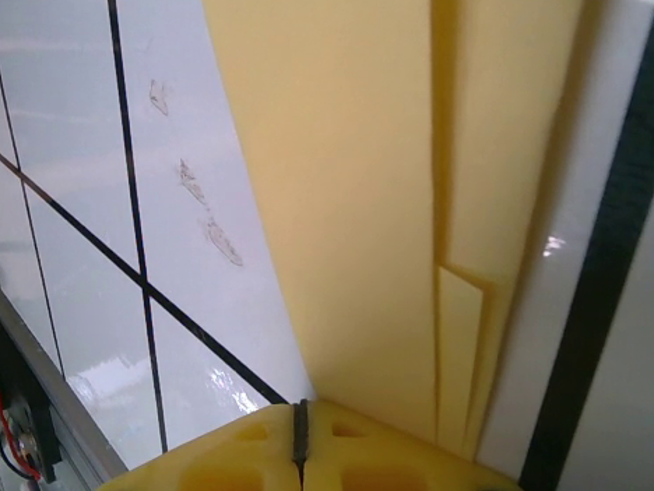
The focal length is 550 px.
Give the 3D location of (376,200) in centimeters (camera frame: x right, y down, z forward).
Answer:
(0.6, -0.6, 7.1)

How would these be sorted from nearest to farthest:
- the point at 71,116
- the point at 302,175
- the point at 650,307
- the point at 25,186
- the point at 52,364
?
1. the point at 650,307
2. the point at 302,175
3. the point at 71,116
4. the point at 25,186
5. the point at 52,364

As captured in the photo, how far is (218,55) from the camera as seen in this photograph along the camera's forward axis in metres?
0.09

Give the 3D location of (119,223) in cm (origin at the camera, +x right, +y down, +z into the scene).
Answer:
(-5.3, -0.6, 13.9)

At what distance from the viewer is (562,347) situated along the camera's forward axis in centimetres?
5.8

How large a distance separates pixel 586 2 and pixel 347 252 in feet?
0.14

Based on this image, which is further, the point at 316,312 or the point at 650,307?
the point at 316,312

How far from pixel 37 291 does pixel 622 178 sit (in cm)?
24.5

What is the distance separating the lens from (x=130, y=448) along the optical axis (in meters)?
0.20

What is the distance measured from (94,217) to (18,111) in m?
0.06

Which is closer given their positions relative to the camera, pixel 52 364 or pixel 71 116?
pixel 71 116

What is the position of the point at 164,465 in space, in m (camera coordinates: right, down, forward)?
(-0.021, 0.028, 0.070)

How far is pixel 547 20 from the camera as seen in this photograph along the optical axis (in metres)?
0.05

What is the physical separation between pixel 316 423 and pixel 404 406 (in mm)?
13

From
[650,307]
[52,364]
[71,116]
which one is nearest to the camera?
[650,307]

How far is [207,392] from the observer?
0.13 metres

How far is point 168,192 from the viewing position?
113 millimetres

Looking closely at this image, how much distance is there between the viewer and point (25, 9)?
0.475 ft

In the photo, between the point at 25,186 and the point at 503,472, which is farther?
the point at 25,186

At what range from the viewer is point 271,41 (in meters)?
0.07

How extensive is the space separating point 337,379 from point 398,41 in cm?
5.2

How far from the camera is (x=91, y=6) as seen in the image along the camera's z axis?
11.4cm

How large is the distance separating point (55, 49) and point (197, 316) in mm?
80
